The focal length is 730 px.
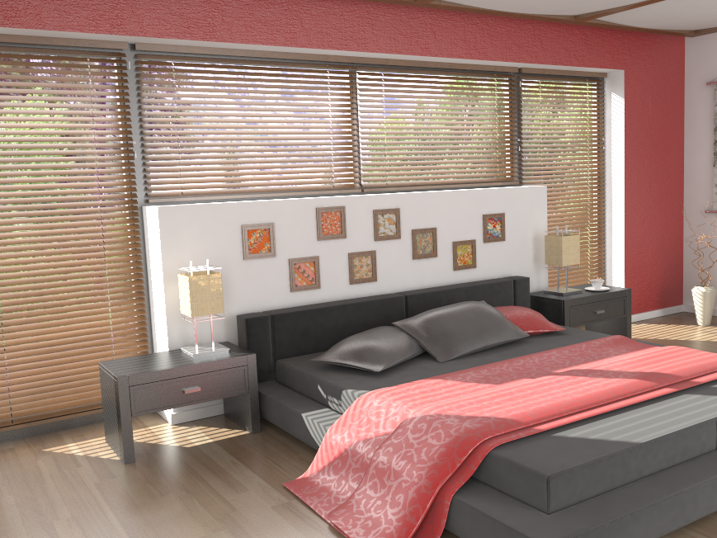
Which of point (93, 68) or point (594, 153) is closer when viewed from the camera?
point (93, 68)

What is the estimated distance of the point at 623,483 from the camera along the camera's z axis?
2.56m

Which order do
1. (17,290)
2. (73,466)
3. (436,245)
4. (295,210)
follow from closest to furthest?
(73,466) → (17,290) → (295,210) → (436,245)

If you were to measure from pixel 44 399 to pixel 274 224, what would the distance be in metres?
1.57

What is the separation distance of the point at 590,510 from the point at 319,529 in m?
0.99

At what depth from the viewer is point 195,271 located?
13.0 feet

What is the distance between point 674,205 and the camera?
6.38 m

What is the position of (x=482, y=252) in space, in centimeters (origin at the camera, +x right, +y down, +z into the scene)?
(87, -11, 514)

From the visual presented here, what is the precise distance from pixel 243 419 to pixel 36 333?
3.90ft

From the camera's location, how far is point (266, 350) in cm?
413

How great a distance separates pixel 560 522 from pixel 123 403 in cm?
212

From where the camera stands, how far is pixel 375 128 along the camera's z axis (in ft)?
16.1

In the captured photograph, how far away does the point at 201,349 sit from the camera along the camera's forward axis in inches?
153

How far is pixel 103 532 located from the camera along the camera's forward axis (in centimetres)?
282

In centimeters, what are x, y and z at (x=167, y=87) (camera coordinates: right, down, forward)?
(-109, -104, 421)

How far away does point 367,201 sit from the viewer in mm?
4617

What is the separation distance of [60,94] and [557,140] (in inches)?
146

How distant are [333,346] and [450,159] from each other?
2.05 m

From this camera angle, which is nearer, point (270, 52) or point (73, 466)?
point (73, 466)

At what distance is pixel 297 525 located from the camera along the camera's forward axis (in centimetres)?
279

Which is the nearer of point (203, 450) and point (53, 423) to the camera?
point (203, 450)

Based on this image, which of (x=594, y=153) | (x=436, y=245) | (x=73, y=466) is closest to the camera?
(x=73, y=466)

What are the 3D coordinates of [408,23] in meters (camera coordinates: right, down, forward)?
(0.33, -1.61, 4.79)
